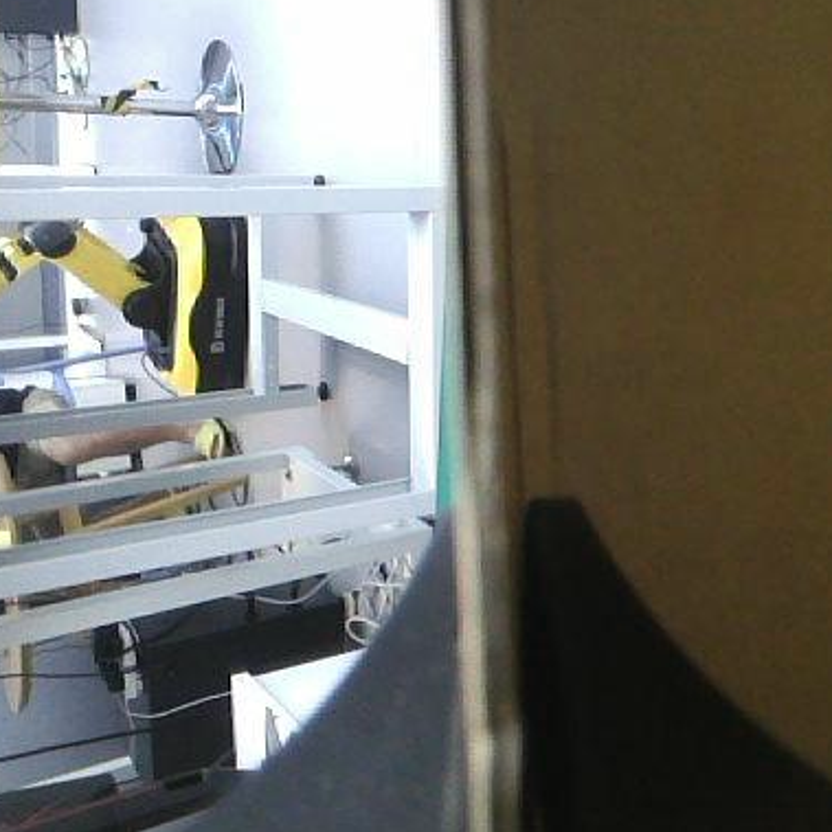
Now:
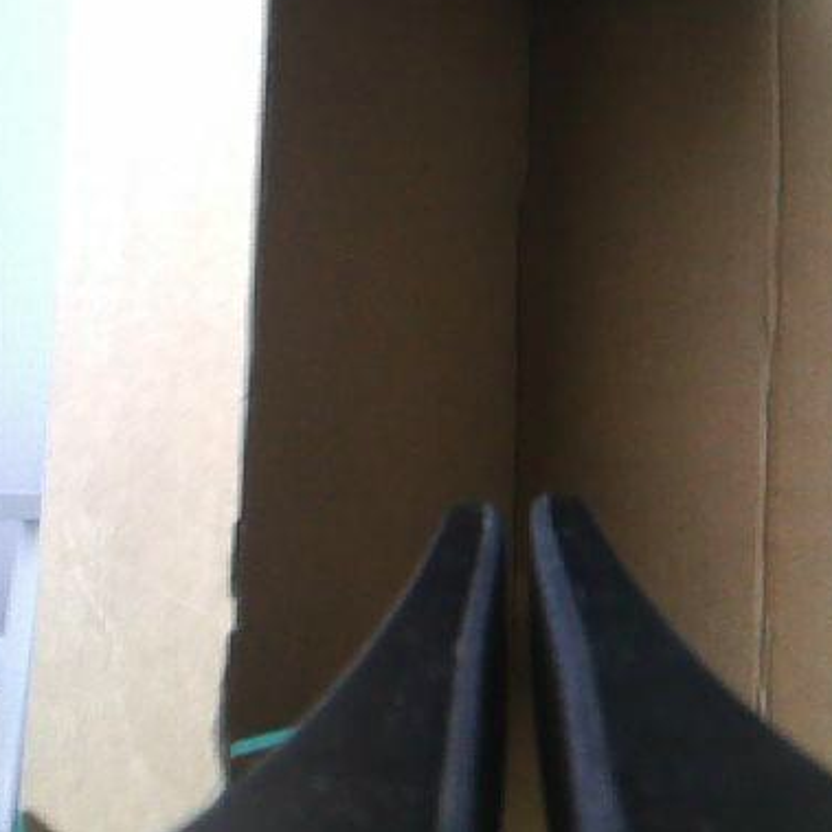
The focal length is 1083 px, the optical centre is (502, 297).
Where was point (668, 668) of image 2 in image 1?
on the gripper
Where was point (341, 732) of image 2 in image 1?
on the gripper
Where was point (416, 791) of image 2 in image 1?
on the gripper
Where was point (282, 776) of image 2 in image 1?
on the gripper
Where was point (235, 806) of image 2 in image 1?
on the gripper
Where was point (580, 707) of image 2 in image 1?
on the gripper
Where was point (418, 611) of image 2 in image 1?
on the gripper
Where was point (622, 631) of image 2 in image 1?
on the gripper
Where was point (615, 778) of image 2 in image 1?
on the gripper
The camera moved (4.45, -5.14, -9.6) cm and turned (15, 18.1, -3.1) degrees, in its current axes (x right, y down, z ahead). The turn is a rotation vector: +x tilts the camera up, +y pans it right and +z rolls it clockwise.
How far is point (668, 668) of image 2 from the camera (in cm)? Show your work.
In image 1: it moves with the camera, so can't triangulate
Depth ≈ 8.3 cm
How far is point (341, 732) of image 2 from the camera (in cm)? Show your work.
In image 1: it moves with the camera, so can't triangulate
Depth ≈ 7.5 cm
